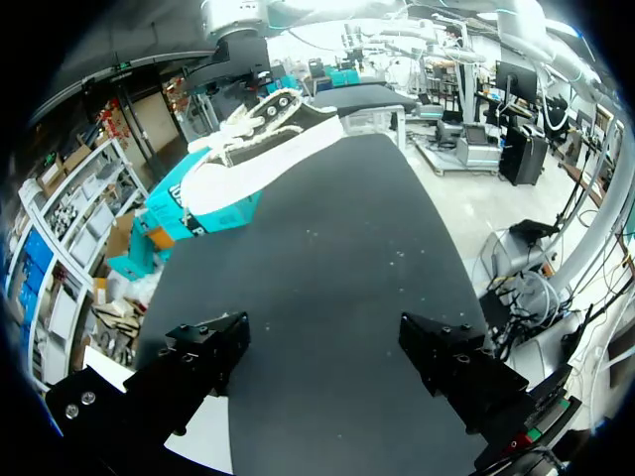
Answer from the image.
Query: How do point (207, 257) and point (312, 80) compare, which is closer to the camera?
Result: Going with point (207, 257).
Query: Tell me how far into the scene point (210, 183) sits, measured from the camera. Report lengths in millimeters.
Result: Roughly 206 millimetres.
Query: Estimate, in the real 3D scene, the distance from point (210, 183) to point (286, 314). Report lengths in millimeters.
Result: approx 212 millimetres
